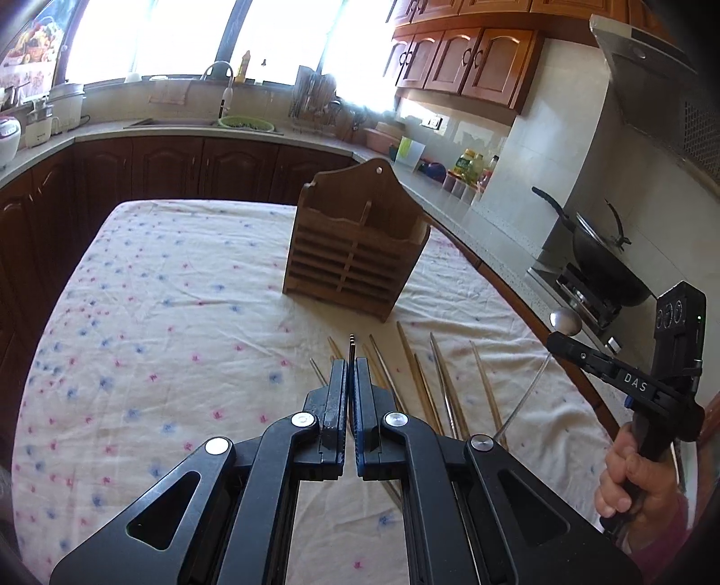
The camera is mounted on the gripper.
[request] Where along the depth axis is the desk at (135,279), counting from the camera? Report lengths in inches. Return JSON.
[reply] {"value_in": 10.7}
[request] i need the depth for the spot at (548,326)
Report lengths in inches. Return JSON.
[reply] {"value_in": 17.9}
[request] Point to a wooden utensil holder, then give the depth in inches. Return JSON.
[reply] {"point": [355, 256], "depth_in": 12.3}
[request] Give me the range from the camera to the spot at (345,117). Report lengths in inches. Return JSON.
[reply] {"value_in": 56.9}
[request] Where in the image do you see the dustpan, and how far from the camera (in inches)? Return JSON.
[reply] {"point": null, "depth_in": null}
